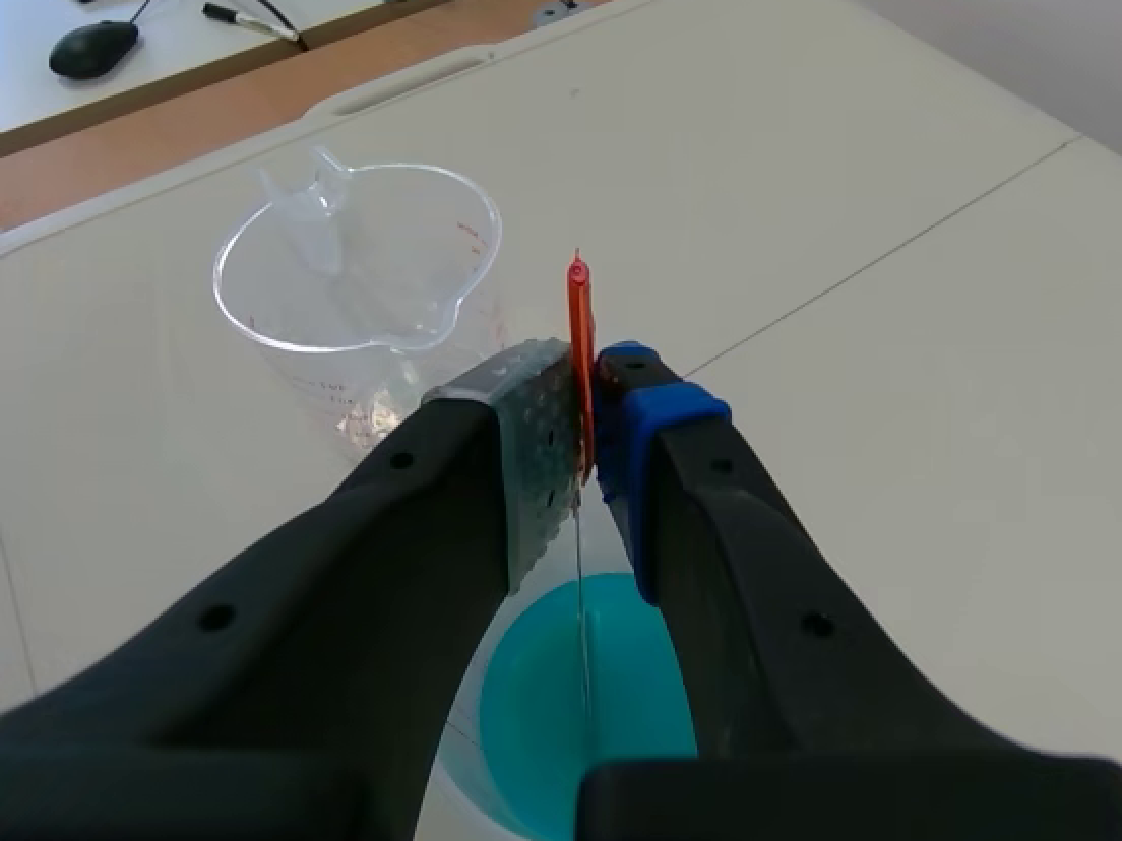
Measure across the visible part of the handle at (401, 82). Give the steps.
Physical span ≈ 12.2 cm
Edges: (306, 119), (492, 48)
Apparent span = sqrt((492 - 306)^2 + (119 - 48)^2) = 199 px
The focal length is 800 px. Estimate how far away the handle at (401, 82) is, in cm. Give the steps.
Distance = focal length * physical span / apparent span = 800 * 12.2 / 199 = 49.0 cm
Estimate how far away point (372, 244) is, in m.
0.312
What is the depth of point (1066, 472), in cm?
31.9
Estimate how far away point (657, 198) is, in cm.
41.7
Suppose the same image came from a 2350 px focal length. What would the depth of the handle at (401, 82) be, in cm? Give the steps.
Distance = focal length * physical span / apparent span = 2350 * 12.2 / 199 = 144.1 cm
